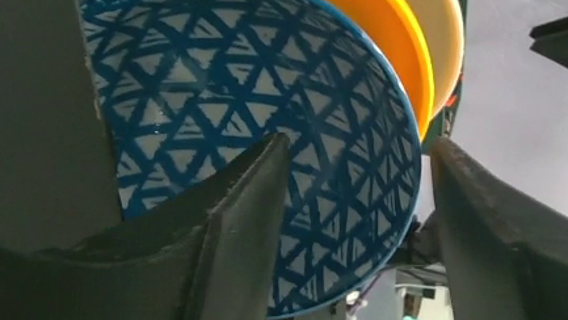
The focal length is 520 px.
Left/right offset of the orange bowl at (379, 15) with respect to the end effector?
Answer:
0.7cm right.
Would moving the gripper 2cm in its pointing direction leave it still before the orange bowl at (379, 15)?
Answer:
Yes.
